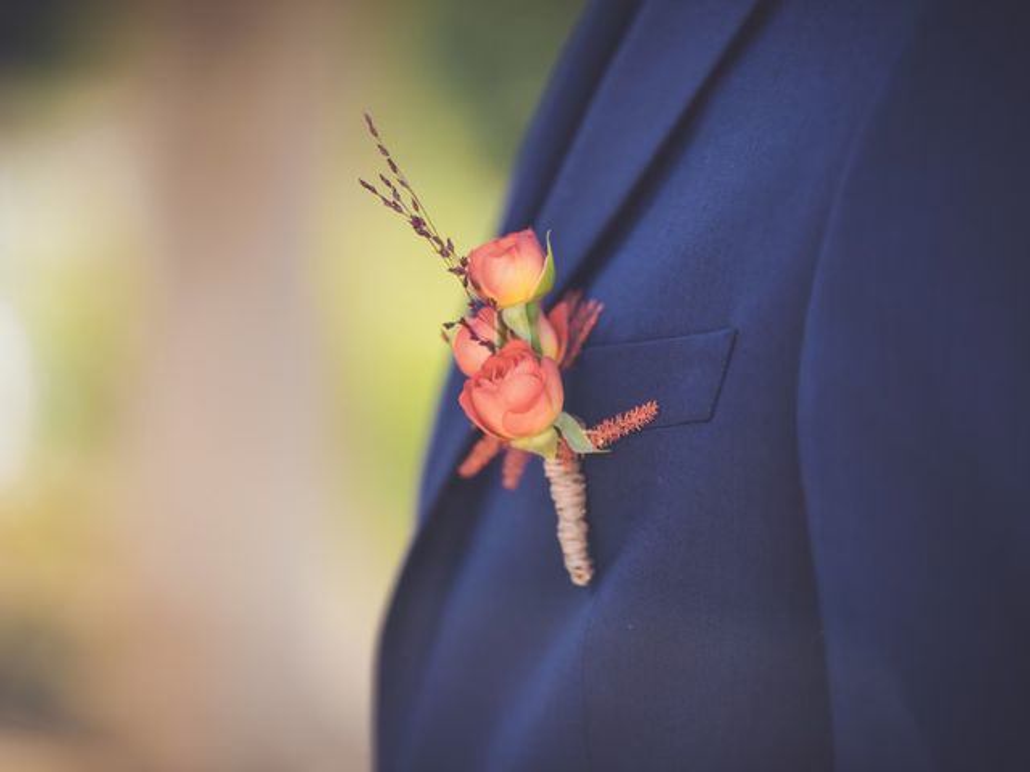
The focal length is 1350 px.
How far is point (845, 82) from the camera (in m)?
0.399
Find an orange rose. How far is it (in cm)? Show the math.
Pixel: (514, 393)
Endpoints: (467, 415), (557, 373)
Size in the image = sqrt((557 - 467)^2 + (415 - 373)^2) = 99 px
Real size ≈ 2.9 cm
Depth = focal length * real size / size in the image = 1350 * 2.9 / 99 = 39.5 cm
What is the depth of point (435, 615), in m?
0.555
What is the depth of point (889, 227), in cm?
36.7
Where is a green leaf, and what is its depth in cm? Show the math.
Pixel: (544, 274)
Endpoints: (538, 299), (549, 232)
Size in the image = sqrt((549 - 538)^2 + (299 - 232)^2) = 68 px
Real size ≈ 2.1 cm
Depth = focal length * real size / size in the image = 1350 * 2.1 / 68 = 41.7 cm
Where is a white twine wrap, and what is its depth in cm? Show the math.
Pixel: (570, 517)
Endpoints: (562, 459), (581, 586)
Size in the image = sqrt((581 - 562)^2 + (586 - 459)^2) = 128 px
Real size ≈ 4.2 cm
Depth = focal length * real size / size in the image = 1350 * 4.2 / 128 = 44.3 cm
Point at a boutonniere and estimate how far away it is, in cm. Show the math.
Pixel: (517, 361)
Endpoints: (366, 116), (591, 576)
Size in the image = sqrt((591 - 366)^2 + (576 - 116)^2) = 512 px
Real size ≈ 15.8 cm
Depth = focal length * real size / size in the image = 1350 * 15.8 / 512 = 41.7 cm
